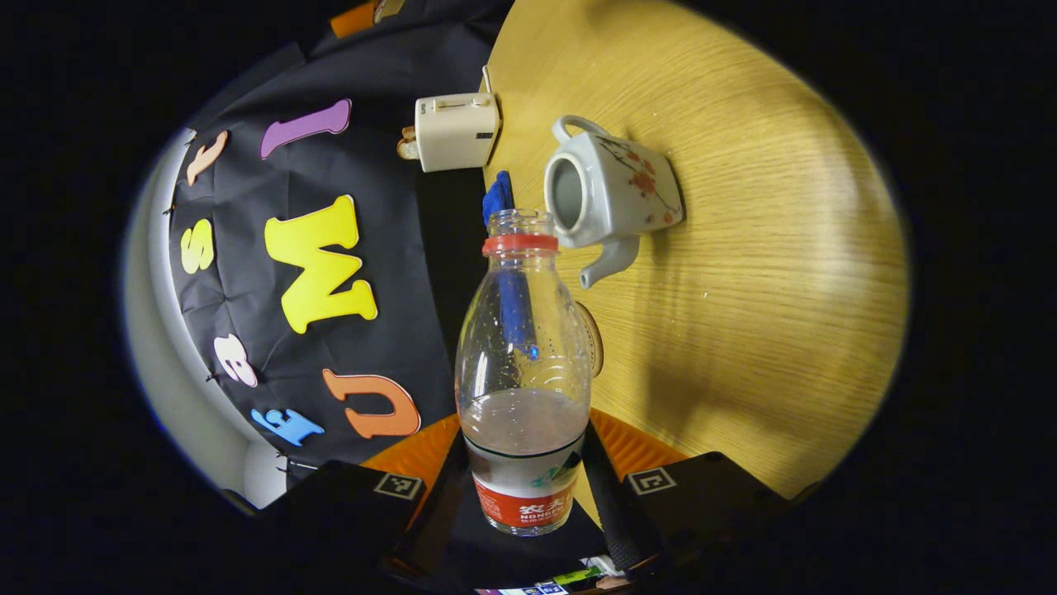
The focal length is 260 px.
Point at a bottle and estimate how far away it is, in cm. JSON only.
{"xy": [523, 360], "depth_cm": 9.2}
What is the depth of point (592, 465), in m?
0.093
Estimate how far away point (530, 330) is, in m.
0.093
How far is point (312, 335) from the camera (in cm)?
53.0
